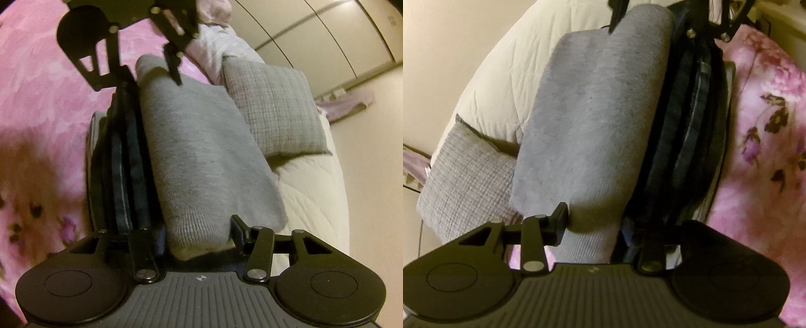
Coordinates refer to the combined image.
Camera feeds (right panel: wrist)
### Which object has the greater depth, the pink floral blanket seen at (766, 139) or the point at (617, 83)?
The pink floral blanket seen at (766, 139).

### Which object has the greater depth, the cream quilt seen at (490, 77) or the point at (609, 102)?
The cream quilt seen at (490, 77).

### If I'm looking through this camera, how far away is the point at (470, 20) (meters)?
0.375 m.

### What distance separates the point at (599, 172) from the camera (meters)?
0.119 m.

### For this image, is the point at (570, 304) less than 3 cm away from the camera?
Nope.

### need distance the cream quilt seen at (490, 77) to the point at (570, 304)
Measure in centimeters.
58.1 cm.

